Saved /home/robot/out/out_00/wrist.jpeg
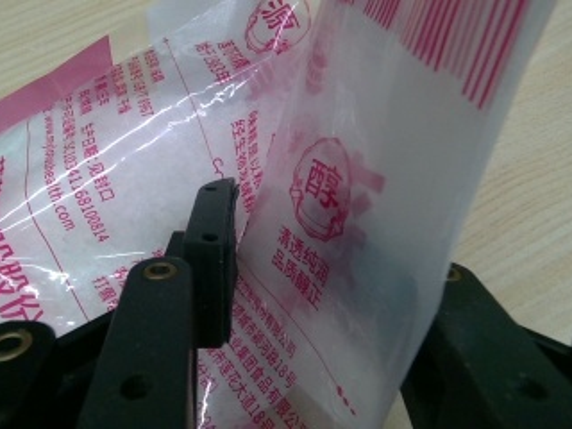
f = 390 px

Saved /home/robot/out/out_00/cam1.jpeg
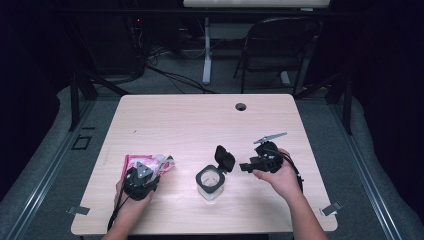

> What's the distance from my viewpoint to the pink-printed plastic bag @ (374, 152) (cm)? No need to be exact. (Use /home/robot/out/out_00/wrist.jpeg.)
6
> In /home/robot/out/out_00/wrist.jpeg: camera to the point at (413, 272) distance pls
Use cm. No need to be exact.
6
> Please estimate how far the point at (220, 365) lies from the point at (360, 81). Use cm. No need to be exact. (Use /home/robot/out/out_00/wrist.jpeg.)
8
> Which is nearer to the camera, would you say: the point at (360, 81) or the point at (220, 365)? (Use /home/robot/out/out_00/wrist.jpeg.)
point at (360, 81)
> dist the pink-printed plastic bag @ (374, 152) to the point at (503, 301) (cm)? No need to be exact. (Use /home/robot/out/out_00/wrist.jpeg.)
7
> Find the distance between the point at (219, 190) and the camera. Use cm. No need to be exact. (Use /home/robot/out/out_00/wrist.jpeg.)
10
